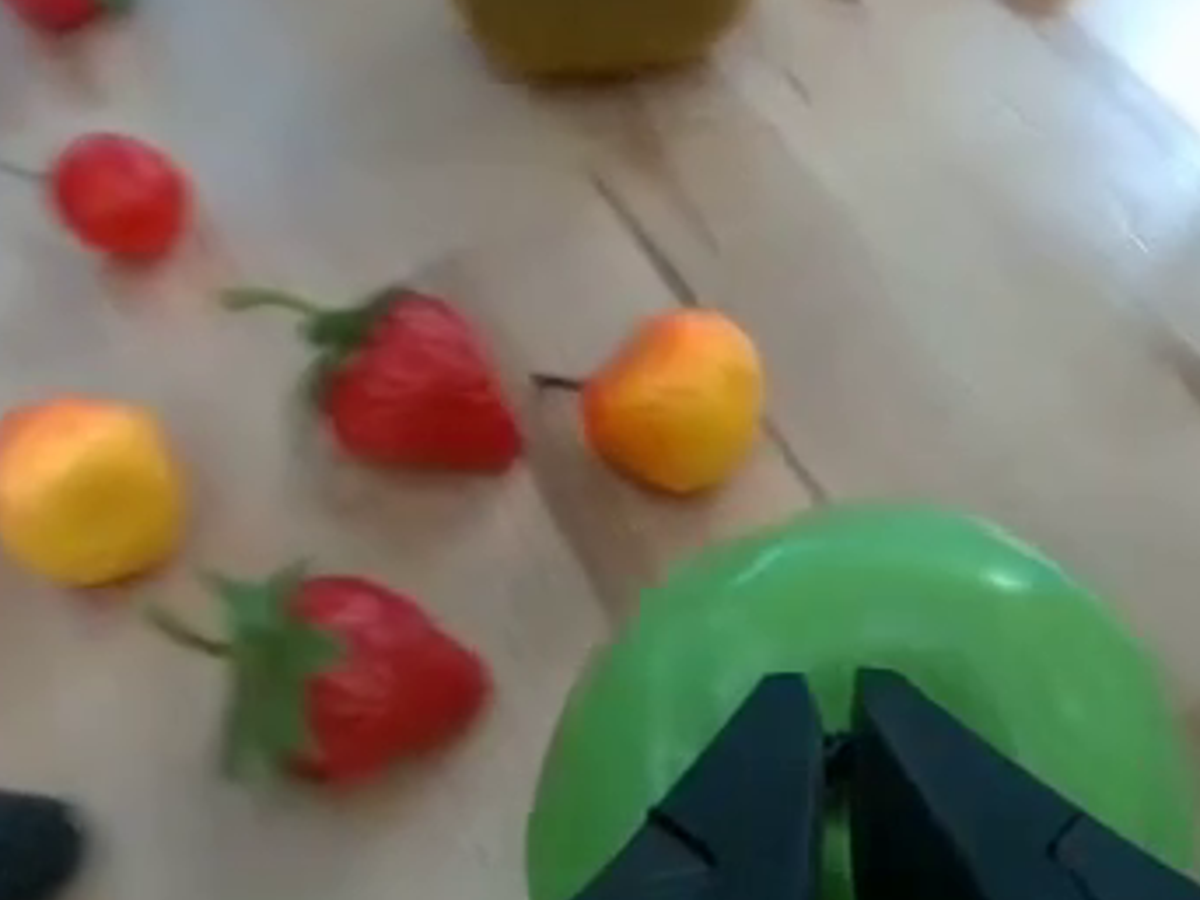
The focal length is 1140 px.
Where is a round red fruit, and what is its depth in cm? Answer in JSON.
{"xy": [117, 180], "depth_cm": 22.1}
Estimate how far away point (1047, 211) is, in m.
0.251
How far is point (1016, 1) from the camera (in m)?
0.288
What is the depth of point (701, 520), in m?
0.208
